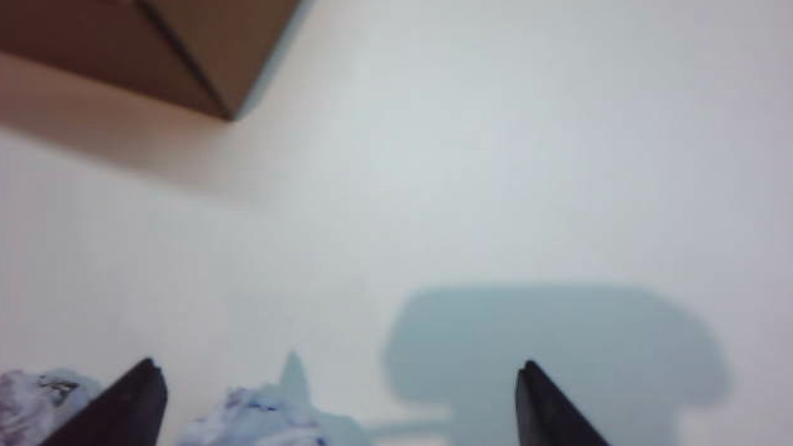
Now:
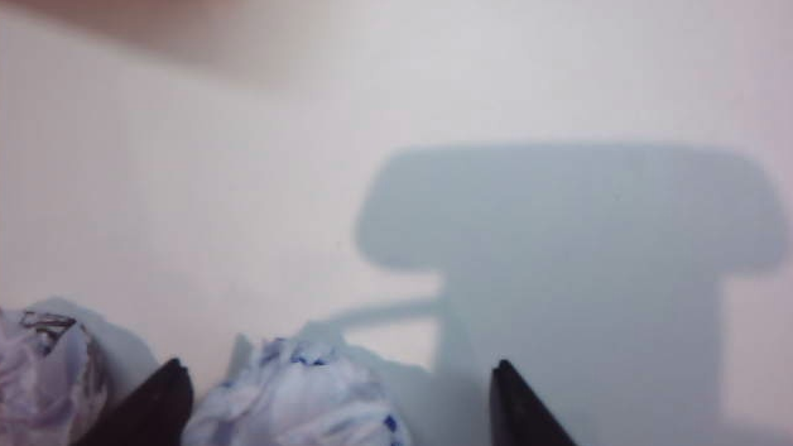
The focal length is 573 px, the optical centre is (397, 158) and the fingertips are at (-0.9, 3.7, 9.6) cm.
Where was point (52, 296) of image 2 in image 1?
[58, 367]
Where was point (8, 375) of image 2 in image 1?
[27, 421]
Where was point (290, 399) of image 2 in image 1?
[248, 433]
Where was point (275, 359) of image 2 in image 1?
[238, 404]
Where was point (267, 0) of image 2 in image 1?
[243, 139]
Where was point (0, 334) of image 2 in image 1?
[23, 389]
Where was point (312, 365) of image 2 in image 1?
[266, 410]
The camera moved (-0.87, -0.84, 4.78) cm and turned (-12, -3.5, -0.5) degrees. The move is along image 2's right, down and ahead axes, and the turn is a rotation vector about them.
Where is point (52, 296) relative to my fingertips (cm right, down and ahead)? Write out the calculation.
Match in image 1: (58, 367)
Lens distortion: small
Corrected for the turn = (58, 367) rotated by (12, 3.5, 0.5) degrees = (118, 232)
Parallax in x = 118 - 52 = 66 px
Pixels from centre = 118 - 397 = -279 px
Depth = (focal length * move right - pixels from centre * move ahead) / parallax = (573 * (-0.87) - (-279) * 4.78) / 66 = (-498.51 - (-1333.62)) / 66 = 835.11 / 66 = 12.7 cm
Right of the camera = (x - centre x) * depth / focal length = (52 - 397) * 12.7 / 573 = -7.6 cm
Down from the camera = (y - centre y) * depth / focal length = (296 - 158) * 12.7 / 573 = 3.1 cm
From the fingertips = (right, down, depth) - fingertips = (-7.6, 3.1, 12.7) - (-0.9, 3.7, 9.6) = (-6.7, -0.6, 3.1) cm
Between the fingers? no
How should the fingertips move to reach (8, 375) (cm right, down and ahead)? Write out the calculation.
Match in image 1: (27, 421)
Lens distortion: small
Corrected for the turn = (27, 421) rotated by (12, 3.5, 0.5) degrees = (96, 278)
Parallax in y = 278 - 375 = -97 px
Pixels from centre = 278 - 158 = 120 px
Depth = (focal length * move down - pixels from centre * move ahead) / parallax = (573 * (-0.84) - 120 * 4.78) / (-97) = (-481.32 - 573.6) / (-97) = -1054.92 / (-97) = 10.9 cm
Right of the camera = (x - centre x) * depth / focal length = (8 - 397) * 10.9 / 573 = -7.4 cm
Down from the camera = (y - centre y) * depth / focal length = (375 - 158) * 10.9 / 573 = 4.1 cm
From the fingertips = (right, down, depth) - fingertips = (-7.4, 4.1, 10.9) - (-0.9, 3.7, 9.6) = (-6.5, 0.4, 1.3) cm
Between the fingers? no
